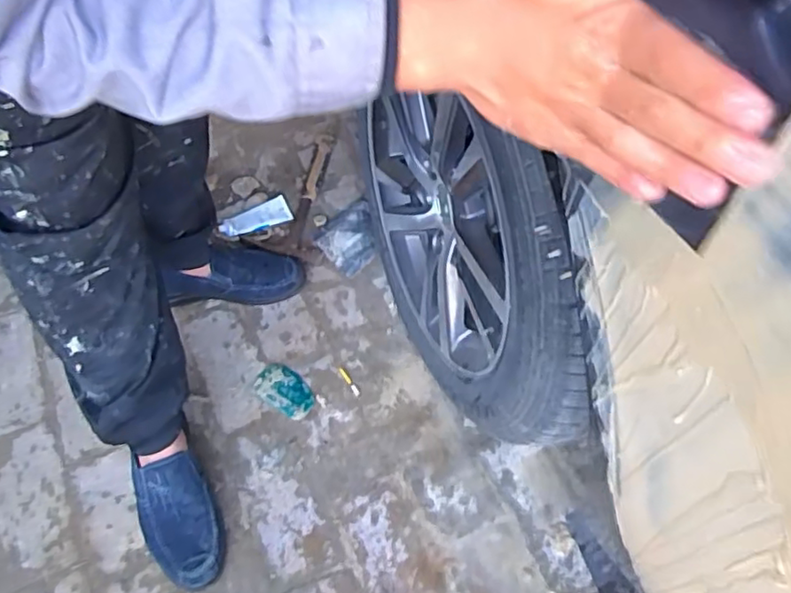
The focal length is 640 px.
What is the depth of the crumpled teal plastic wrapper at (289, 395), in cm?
101.8
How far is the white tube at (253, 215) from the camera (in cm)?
120.8
